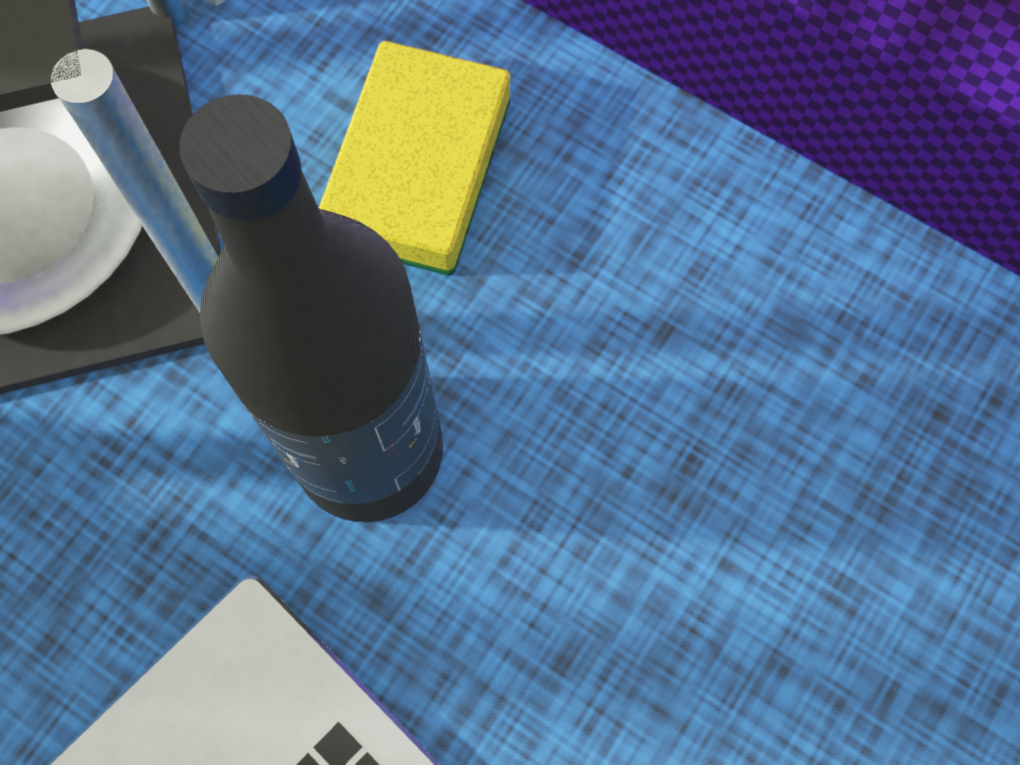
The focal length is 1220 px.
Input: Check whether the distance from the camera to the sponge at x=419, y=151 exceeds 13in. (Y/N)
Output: Y.
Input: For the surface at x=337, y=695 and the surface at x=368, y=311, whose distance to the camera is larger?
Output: The surface at x=337, y=695.
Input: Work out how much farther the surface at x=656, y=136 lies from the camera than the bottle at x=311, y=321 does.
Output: 10.8in.
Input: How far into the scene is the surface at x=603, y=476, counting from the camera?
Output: 23.9in.
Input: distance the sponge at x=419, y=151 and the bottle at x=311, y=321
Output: 10.2in.
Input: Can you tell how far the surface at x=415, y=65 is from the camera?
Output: 25.7in.
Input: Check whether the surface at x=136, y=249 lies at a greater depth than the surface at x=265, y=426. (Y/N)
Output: Y.
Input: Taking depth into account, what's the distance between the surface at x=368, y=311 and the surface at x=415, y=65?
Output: 11.0in.
